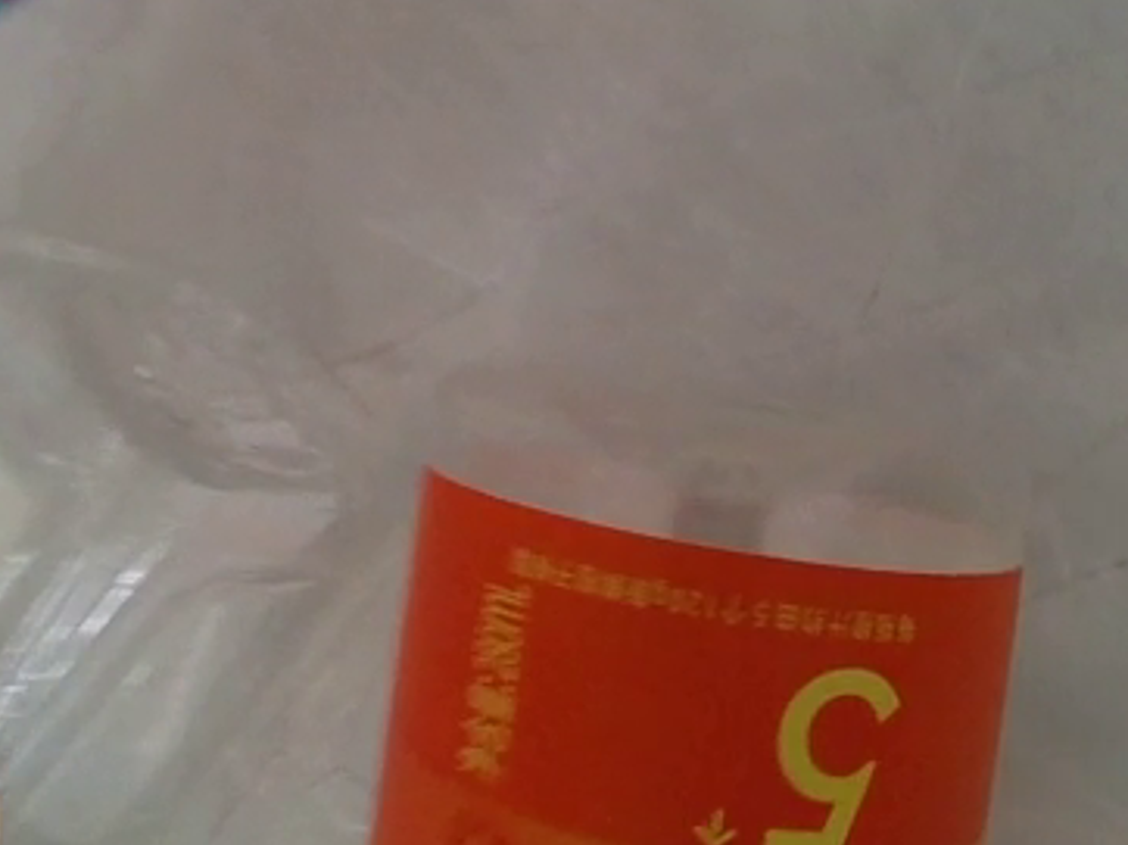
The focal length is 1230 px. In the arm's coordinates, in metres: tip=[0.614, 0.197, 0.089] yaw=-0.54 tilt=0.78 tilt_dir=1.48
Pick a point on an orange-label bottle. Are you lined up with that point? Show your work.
Orange-label bottle: pixel (677, 806)
Going straight down, the gripper lands at: (597, 765)
Offset right in the image ≈ 0.005 m
Offset up in the image ≈ -0.003 m
Image right, in the arm's axes = (cos(yaw), sin(yaw)) = (cos(-0.54), sin(-0.54)) = (0.858, -0.514)
Image up, in the arm's axes = (-sin(yaw), cos(yaw)) = (0.514, 0.858)
Move = offset right * image right + offset up * image up = 0.005 * (0.858, -0.514) + (-0.003) * (0.514, 0.858) = (0.003, -0.005) m
Target = tip + move = (0.614, 0.197) + (0.003, -0.005) = (0.617, 0.192) m
Distance to move = sqrt(0.003^2 + (-0.005)^2) = 0.006 m
Lined up (within 0.02 m)? 0.006 < 0.02, so yes
